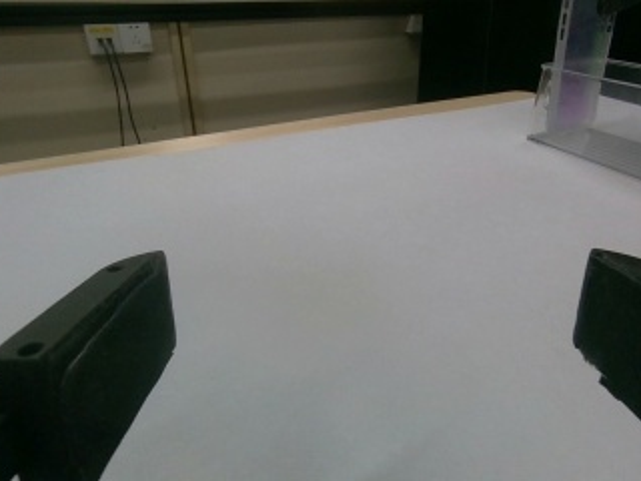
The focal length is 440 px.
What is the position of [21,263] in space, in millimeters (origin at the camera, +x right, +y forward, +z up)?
(-174, 255, -13)

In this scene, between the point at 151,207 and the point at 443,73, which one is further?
the point at 443,73

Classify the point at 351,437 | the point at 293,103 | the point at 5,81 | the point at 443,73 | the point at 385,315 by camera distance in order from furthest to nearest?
the point at 293,103, the point at 443,73, the point at 5,81, the point at 385,315, the point at 351,437

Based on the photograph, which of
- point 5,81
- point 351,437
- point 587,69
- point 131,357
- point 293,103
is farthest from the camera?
point 293,103

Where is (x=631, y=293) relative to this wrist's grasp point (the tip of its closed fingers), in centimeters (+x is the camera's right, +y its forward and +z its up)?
(4.5, -3.5, -0.2)

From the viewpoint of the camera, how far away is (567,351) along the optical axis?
0.660ft

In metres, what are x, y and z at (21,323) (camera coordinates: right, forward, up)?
(-0.146, 0.215, -0.041)

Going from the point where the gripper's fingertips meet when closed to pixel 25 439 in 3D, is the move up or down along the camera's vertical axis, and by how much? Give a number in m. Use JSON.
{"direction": "down", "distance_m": 0.019}

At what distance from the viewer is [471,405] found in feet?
0.579

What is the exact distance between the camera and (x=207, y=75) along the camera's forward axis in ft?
4.743

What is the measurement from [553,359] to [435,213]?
5.49 inches

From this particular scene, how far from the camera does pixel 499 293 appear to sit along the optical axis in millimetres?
236

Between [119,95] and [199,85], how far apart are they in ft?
0.833

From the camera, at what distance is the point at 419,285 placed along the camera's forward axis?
9.53 inches

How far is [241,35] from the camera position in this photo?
143.7cm

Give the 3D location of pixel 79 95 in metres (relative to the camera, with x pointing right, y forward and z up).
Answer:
(-0.696, 1.265, 0.419)

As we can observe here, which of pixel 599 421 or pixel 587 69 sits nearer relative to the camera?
pixel 599 421

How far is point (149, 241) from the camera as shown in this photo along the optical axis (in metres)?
0.276

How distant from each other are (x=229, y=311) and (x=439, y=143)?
0.963ft

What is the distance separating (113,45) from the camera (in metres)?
1.243

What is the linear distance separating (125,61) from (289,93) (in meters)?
0.573

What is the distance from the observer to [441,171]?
372mm

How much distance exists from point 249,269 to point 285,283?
2.5 centimetres

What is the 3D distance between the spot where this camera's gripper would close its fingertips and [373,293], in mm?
126

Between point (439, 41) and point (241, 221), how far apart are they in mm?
1318

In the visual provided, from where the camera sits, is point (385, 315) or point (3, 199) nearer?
point (385, 315)

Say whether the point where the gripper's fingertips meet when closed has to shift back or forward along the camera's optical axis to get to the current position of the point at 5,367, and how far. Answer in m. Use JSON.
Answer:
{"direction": "back", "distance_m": 0.057}
